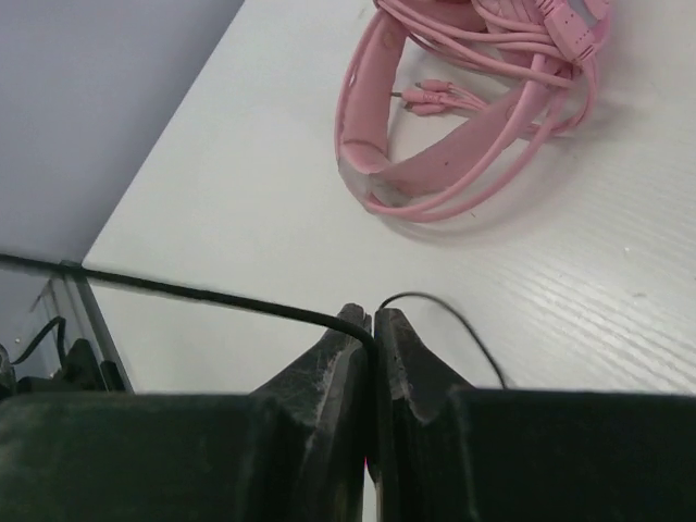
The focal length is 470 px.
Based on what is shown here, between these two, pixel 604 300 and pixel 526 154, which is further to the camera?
pixel 526 154

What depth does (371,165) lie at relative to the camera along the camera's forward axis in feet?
1.012

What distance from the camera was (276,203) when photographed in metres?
0.427

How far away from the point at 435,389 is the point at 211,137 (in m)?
0.531

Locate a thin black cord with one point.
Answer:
(139,280)

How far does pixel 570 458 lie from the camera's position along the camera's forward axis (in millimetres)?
30

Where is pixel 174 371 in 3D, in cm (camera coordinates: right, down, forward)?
(-15.8, 10.1, 44.0)

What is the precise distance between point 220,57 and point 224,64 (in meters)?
0.028

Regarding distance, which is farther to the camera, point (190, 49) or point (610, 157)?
point (190, 49)

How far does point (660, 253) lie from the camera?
0.705 feet

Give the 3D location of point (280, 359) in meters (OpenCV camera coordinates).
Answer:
(-0.050, 0.074, 0.357)

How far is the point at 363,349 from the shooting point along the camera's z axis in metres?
0.111

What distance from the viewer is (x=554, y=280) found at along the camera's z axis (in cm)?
24.4

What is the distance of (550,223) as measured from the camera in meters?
0.256

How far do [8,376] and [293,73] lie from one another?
38.8 centimetres

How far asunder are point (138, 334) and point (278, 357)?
0.222 meters

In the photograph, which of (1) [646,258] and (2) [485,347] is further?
(2) [485,347]

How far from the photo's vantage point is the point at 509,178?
25.6 centimetres
